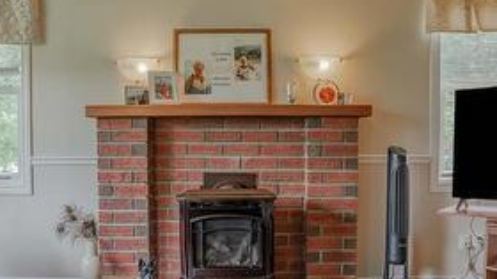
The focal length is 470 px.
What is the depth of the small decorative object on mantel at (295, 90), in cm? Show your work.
Edge pixels: (293, 79), (293, 104)
Actual span ≈ 17.7 cm
Span in pixels = 104 − 79 = 25 px
Depth = focal length × actual span / span in pixels = 470 × 17.7 / 25 = 332.8 cm
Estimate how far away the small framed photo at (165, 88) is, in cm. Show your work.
Edge pixels: (163, 70), (163, 103)
Actual span ≈ 22.1 cm
Span in pixels = 103 − 70 = 33 px
Depth = focal length × actual span / span in pixels = 470 × 22.1 / 33 = 314.8 cm
